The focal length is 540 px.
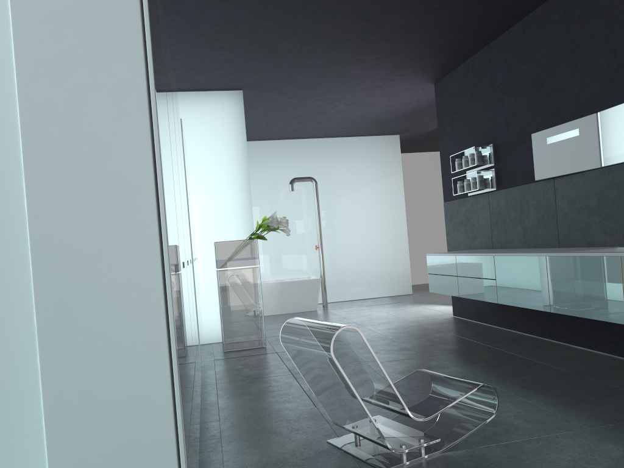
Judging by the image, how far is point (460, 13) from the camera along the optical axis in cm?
603

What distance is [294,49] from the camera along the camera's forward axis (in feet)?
22.0

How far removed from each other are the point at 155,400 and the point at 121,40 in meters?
1.11

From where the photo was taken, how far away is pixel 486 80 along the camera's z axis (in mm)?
7235

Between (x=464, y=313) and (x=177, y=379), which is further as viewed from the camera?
(x=464, y=313)

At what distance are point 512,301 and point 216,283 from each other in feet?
14.0

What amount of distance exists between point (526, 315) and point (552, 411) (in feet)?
9.97

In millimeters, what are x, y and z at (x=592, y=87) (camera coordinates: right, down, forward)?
(2771, -1563, 5334)

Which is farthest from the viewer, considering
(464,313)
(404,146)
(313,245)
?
(404,146)

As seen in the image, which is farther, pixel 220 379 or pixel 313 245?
pixel 313 245

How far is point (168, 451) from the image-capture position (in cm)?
166

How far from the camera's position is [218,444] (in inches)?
149

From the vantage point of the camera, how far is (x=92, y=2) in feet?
5.39

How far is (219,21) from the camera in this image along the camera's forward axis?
18.8 feet

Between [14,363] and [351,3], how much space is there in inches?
203

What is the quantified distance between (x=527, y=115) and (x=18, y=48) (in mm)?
5985

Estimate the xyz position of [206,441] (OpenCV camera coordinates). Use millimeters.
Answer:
(-751, 1399, 3862)

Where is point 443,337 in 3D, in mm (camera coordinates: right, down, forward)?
(1718, 1197, 7067)

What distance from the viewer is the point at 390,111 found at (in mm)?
10429

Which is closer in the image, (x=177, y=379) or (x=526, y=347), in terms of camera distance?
(x=177, y=379)

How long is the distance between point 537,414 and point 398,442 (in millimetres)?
1218

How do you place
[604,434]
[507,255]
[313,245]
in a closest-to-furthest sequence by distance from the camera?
[604,434], [507,255], [313,245]

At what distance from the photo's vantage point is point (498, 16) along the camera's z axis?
20.4 feet
